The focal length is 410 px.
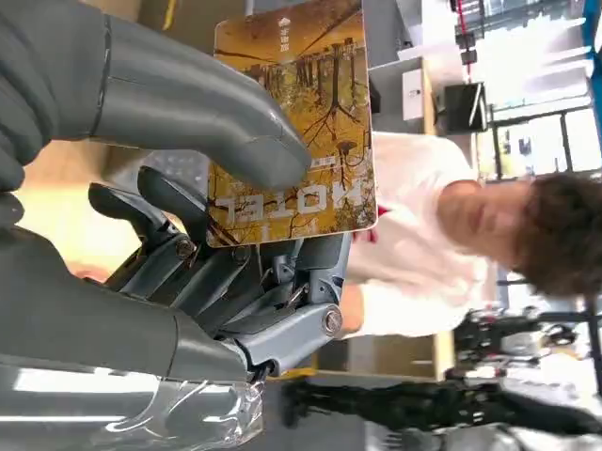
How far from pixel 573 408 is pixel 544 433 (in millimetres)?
173

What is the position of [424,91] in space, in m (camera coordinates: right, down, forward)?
(0.826, -0.897, 2.713)

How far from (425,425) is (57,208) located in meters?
1.76

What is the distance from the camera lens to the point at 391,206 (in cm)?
87.9

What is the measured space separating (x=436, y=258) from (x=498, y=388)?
1.15m

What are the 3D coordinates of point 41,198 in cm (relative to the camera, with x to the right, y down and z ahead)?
(-24.1, -2.5, 37.8)

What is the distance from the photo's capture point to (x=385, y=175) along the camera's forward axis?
0.90 metres

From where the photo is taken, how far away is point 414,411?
1.77 metres

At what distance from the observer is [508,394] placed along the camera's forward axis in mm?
1624

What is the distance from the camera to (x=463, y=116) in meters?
2.90

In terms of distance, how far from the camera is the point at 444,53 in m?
2.88

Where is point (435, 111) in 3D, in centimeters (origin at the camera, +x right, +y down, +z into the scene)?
(97.9, -83.0, 294.4)

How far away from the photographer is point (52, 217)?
0.39 m

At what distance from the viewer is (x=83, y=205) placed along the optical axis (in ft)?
1.39

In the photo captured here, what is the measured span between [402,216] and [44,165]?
2.191 ft

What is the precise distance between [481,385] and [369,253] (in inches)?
47.25

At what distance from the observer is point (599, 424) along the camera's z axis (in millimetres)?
1437
